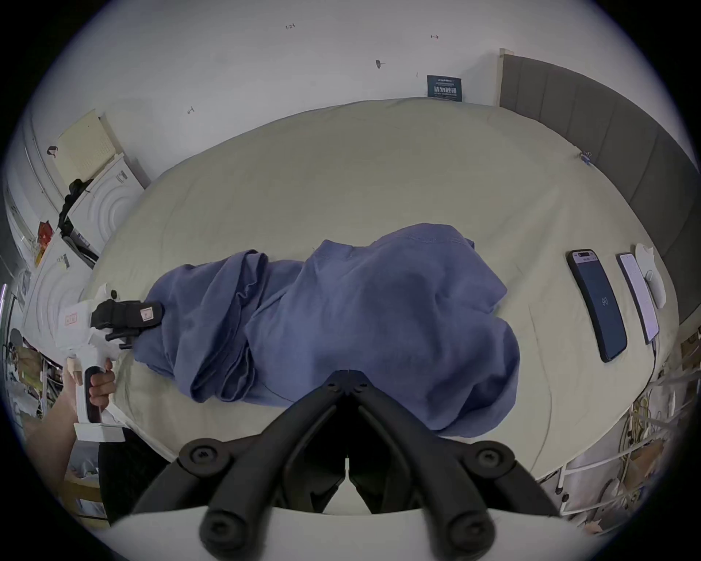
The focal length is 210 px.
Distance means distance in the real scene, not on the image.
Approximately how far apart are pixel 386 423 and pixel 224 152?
3.010 feet

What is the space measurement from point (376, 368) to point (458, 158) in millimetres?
359

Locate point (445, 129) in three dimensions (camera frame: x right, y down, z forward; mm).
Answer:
(222, -357, 370)

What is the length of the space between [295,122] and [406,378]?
2.837 ft

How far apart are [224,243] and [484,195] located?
0.380 metres

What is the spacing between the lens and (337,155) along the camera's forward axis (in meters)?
0.350

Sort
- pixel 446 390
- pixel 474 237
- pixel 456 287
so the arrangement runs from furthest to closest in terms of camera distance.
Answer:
pixel 474 237 → pixel 456 287 → pixel 446 390

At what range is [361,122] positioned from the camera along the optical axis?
465 mm

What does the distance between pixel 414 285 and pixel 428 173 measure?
23.0 cm

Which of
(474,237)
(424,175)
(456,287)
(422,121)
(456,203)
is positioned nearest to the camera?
(456,287)

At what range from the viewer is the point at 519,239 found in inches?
7.40

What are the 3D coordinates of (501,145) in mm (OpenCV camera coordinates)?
(328, -296, 307)

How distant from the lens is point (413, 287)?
5.20 inches

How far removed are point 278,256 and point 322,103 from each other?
937 mm

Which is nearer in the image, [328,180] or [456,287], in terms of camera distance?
[456,287]

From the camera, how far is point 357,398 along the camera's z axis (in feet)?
0.244

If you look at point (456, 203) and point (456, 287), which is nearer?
point (456, 287)

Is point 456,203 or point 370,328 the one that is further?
point 456,203

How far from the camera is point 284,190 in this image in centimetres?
31.2

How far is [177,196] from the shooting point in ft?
1.484

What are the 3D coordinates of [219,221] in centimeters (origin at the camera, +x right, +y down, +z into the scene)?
(-22.9, -10.3, 30.5)

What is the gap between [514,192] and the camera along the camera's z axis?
227mm

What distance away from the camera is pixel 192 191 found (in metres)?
0.429
